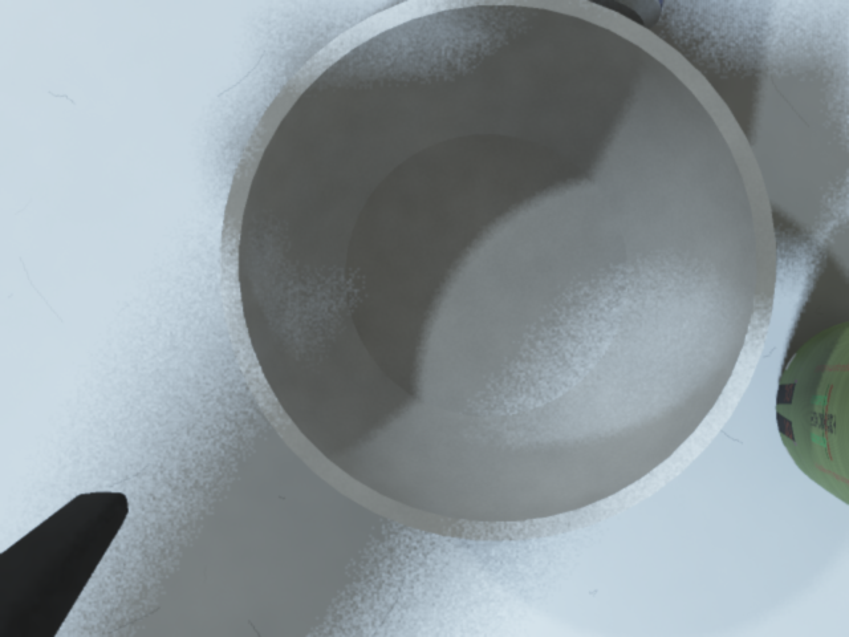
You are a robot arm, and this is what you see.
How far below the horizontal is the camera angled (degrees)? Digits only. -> 88
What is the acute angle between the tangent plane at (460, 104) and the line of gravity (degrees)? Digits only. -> 36
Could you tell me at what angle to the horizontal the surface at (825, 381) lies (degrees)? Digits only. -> 87
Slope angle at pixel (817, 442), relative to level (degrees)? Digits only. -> 87
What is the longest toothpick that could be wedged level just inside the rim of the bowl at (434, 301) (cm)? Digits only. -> 13.4
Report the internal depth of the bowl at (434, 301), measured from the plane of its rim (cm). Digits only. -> 5.1
